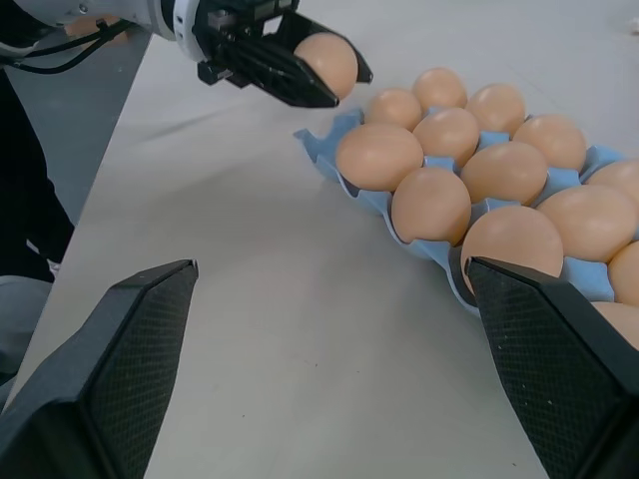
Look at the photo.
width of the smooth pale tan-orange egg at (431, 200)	4.2 cm.
